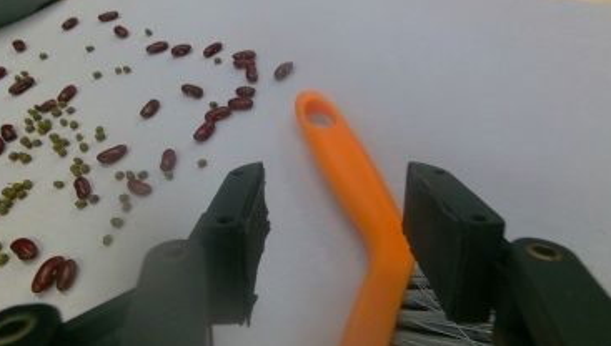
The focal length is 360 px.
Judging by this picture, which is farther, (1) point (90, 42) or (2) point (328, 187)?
(1) point (90, 42)

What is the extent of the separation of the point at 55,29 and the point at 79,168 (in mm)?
179

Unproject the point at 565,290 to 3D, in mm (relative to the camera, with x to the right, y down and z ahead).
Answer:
(40, 18, 56)

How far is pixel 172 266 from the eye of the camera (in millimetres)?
67

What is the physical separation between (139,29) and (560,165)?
30.6 centimetres

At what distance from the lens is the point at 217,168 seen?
0.638ft

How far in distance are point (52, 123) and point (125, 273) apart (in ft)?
0.42

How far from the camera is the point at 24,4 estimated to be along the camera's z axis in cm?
30.8

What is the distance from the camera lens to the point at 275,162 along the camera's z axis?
0.638ft

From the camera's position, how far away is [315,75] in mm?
237

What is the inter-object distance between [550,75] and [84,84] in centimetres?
30.7

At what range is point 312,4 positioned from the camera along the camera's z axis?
0.959ft

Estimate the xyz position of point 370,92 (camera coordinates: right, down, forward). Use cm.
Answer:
(4.0, -5.0, 22.3)

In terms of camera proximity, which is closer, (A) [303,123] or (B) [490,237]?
(B) [490,237]

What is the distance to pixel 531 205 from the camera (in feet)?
0.55

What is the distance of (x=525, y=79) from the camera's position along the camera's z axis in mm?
221

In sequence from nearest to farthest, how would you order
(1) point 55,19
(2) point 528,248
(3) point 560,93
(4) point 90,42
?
(2) point 528,248
(3) point 560,93
(4) point 90,42
(1) point 55,19

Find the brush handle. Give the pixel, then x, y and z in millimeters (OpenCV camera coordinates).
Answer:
[350,172], at (22, 0, 177)
